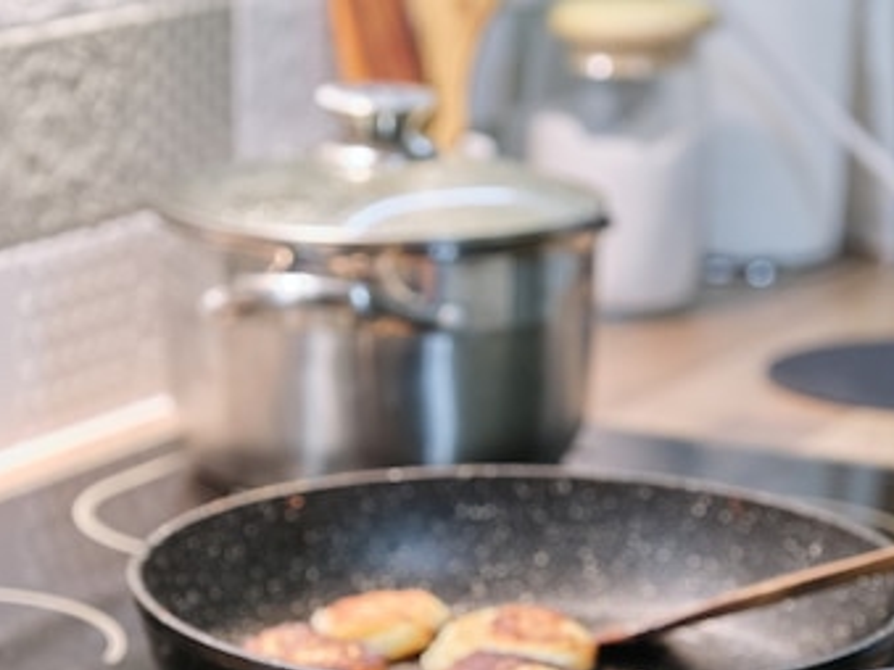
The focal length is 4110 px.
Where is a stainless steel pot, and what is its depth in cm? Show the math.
Location: (381, 302)
Opposite edges: (180, 338), (586, 270)
Span in the image = √((586 - 180)² + (338 - 270)²) = 412 px
Real span ≈ 18.3 cm
Distance from the camera = focal length × real span / span in the image = 4110 × 18.3 / 412 = 182.6 cm
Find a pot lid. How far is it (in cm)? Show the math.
Location: (386, 185)
Opposite edges: (180, 191), (597, 196)
Span in the image = √((597 - 180)² + (196 - 191)²) = 417 px
Real span ≈ 18.7 cm
Distance from the camera = focal length × real span / span in the image = 4110 × 18.7 / 417 = 184.3 cm
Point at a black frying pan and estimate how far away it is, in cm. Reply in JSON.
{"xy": [597, 586], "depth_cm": 175.5}
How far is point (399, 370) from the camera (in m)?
1.814
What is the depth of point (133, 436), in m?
1.997
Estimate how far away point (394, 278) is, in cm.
179.6
